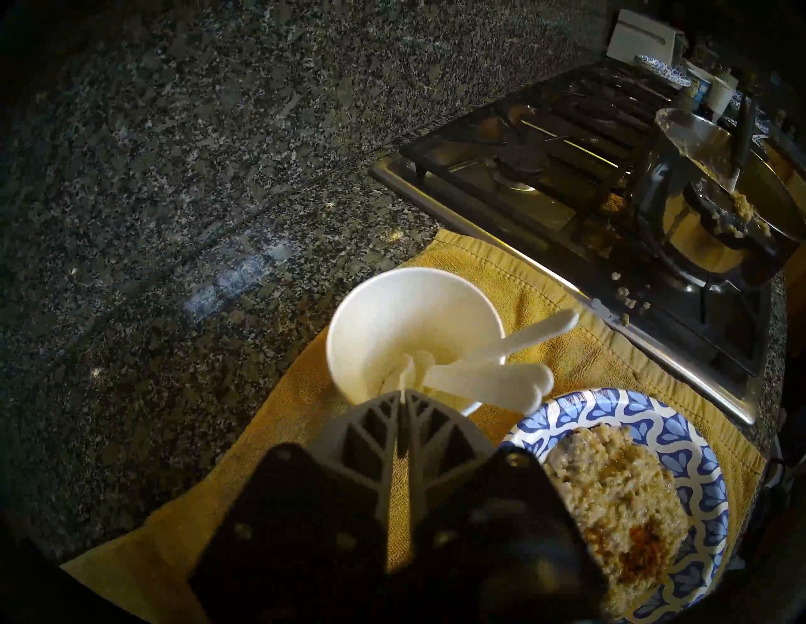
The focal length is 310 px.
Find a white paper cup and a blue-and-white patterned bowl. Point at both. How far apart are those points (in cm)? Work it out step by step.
White paper cup: pixel (412, 308), depth ≈ 18.1 cm
Blue-and-white patterned bowl: pixel (659, 427), depth ≈ 18.5 cm
Offset across the image ≈ 19.1 cm
Depth offset = 18.5 - 18.1 = 0.4 cm
Total distance = √(offset across the image² + depth offset²) = √(19.1² + 0.4²) = 19.1 cm
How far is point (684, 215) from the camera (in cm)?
23.5
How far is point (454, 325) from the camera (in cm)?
17.6
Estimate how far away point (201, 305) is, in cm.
29.9
